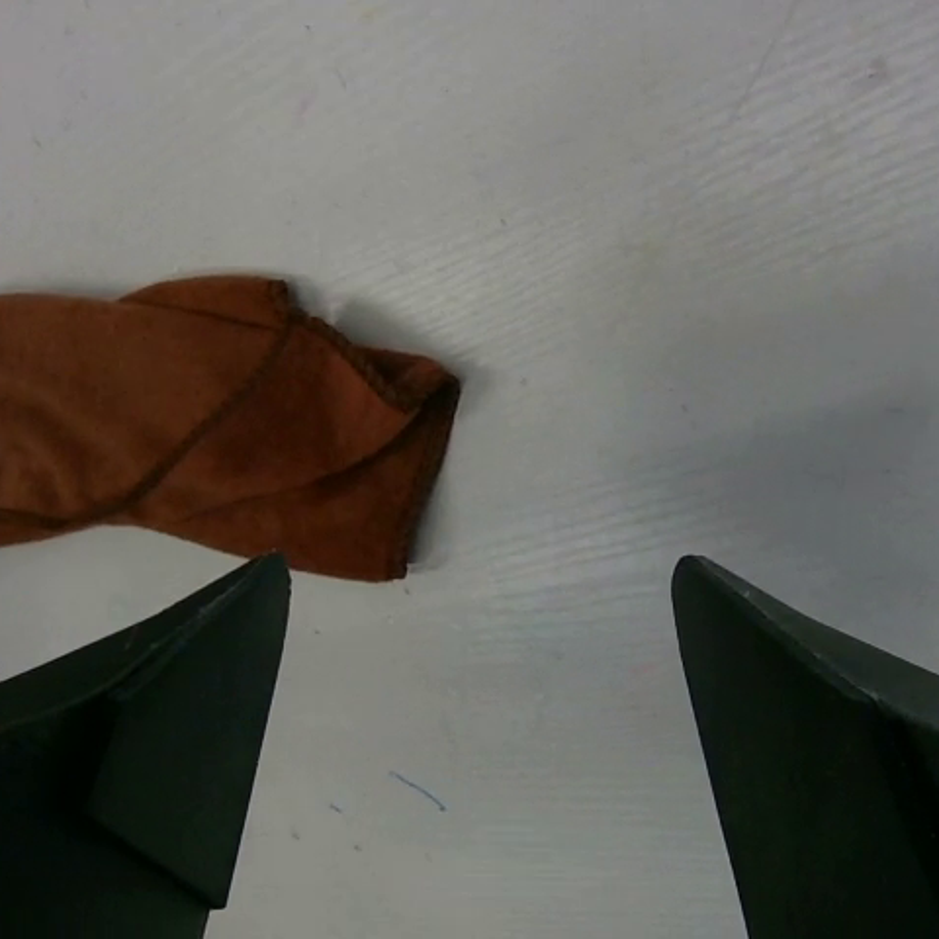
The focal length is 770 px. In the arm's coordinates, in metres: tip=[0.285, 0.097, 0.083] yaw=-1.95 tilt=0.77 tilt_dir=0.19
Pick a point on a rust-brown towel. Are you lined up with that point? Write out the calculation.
Rust-brown towel: pixel (186, 409)
Spot straight below the gripper: (602, 490)
Offset right in the picture ≈ -0.131 m
Offset up in the picture ≈ 0.016 m
Picture right, in the arm's axes = (cos(yaw), sin(yaw)) = (cos(-1.95), sin(-1.95)) = (-0.370, -0.929)
Picture up, in the arm's axes = (-sin(yaw), cos(yaw)) = (0.929, -0.370)
Move = offset right × picture right + offset up × picture up = -0.131 × (-0.370, -0.929) + 0.016 × (0.929, -0.370) = (0.063, 0.116) m
New position = tip + move = (0.285, 0.097) + (0.063, 0.116) = (0.348, 0.213) m
Distance to move = √(0.063² + 0.116²) = 0.132 m
Lined up (within 0.02 m)? 0.132 ≥ 0.02, so no
